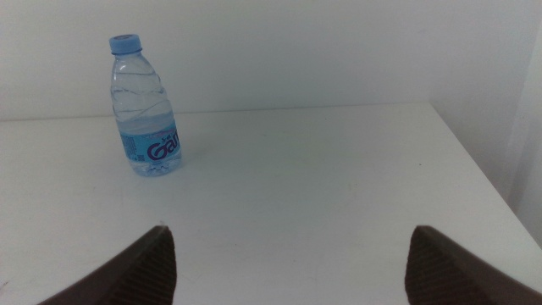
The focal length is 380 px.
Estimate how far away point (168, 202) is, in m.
0.432
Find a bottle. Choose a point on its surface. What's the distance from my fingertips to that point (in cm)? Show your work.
Where the fingertips would meet: pixel (292, 254), depth ≈ 11.9 cm
Bottle: pixel (141, 106), depth ≈ 44.0 cm
Forward = object depth - fingertip depth = 44.0 - 11.9 = 32.1 cm
Right of the fingertips ≈ -15.4 cm
Down from the fingertips ≈ -8.4 cm
Distance = sqrt(forward^2 + right^2 + down^2) = sqrt(32.1^2 + (-15.4)^2 + (-8.4)^2) = 36.6 cm
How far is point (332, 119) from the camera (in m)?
0.603
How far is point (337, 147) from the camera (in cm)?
52.5
